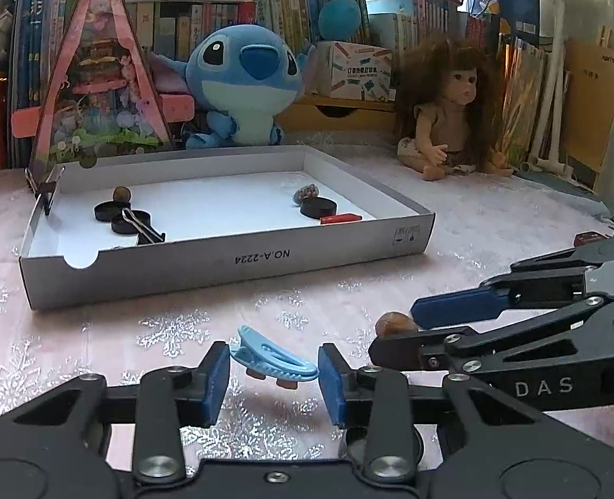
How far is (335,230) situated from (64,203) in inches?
10.41

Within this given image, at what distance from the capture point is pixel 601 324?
0.112m

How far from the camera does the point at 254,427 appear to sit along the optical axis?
15.6 centimetres

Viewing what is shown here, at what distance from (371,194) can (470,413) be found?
12.70 inches

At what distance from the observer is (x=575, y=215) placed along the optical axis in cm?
50.9

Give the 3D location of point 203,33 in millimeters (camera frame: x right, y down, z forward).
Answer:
(-148, -322, 510)

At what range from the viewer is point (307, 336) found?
0.701 ft

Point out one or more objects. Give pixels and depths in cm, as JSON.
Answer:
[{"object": "nut", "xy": [392, 322], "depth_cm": 21.1}, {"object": "light-blue plastic clip", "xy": [274, 365], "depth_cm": 15.4}, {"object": "doll", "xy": [449, 108], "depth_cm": 58.1}, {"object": "white shallow box", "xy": [227, 261], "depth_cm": 23.9}]

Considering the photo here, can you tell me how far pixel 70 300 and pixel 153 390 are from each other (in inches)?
6.02

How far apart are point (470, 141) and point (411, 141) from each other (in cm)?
10.9

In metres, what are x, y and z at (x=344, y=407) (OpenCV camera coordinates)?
(0.011, 0.042, 0.100)

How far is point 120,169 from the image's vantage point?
38.6 centimetres

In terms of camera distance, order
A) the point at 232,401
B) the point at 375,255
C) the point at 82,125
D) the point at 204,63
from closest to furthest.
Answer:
the point at 232,401, the point at 375,255, the point at 82,125, the point at 204,63

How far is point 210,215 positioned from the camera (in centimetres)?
34.3

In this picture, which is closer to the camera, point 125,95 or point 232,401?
point 232,401

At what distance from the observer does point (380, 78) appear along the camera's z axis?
629mm

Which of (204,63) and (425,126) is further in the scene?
(425,126)

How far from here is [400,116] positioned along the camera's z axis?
63.3cm
